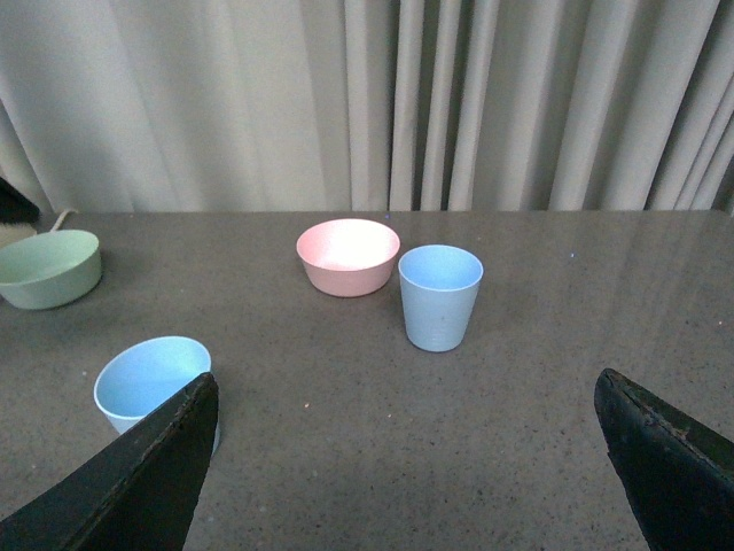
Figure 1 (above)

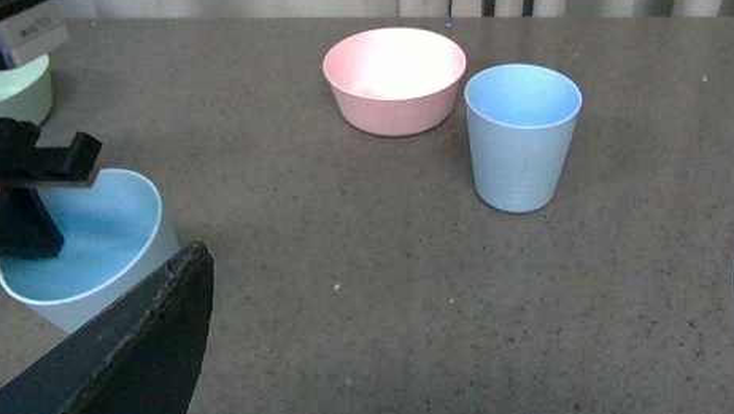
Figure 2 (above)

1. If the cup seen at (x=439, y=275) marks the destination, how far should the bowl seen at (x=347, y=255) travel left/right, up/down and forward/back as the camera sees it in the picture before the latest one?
9.8 cm to the right, 2.7 cm down and 13.2 cm back
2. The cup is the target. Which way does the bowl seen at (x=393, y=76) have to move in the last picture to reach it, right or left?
right
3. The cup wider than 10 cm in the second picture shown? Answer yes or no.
no
